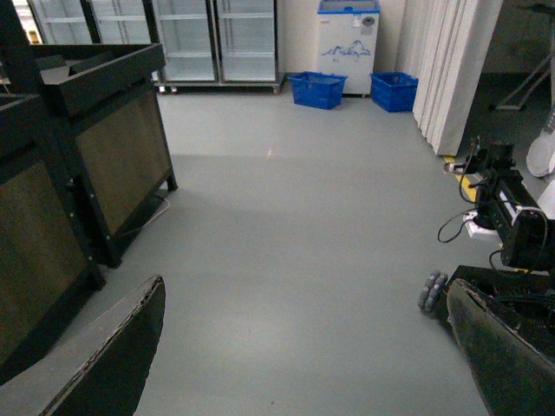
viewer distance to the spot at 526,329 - 7.6cm
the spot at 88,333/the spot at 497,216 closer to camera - the spot at 88,333
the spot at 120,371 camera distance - 7.7cm
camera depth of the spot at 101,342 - 7.1cm
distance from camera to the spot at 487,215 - 92.4cm
